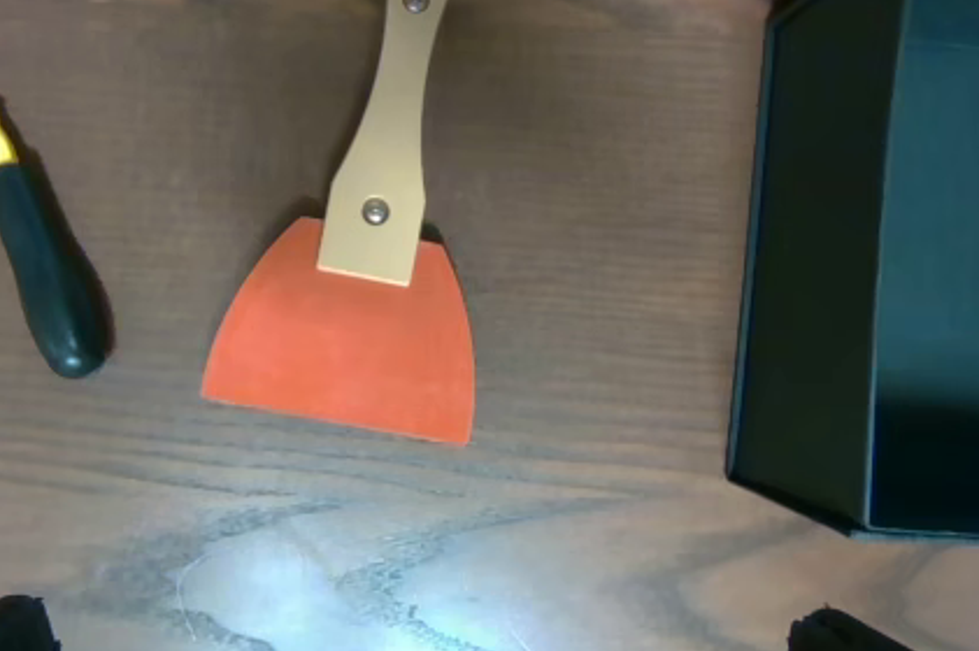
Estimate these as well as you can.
As the camera sees it, how much left or right, up or down, and forward or back does the black screwdriver at pixel (61, 296) need to travel to get to the orange scraper at pixel (345, 333)? Answer: 9.5 cm right, 1.2 cm down, 1.3 cm forward
Answer right or left: where is the black screwdriver at pixel (61, 296) relative to the beige handle at pixel (377, 198) in the photo? Answer: left
Does a 40 cm forward stroke of the gripper leave the fingertips short of the beige handle at pixel (377, 198)? (Y/N) Answer: N
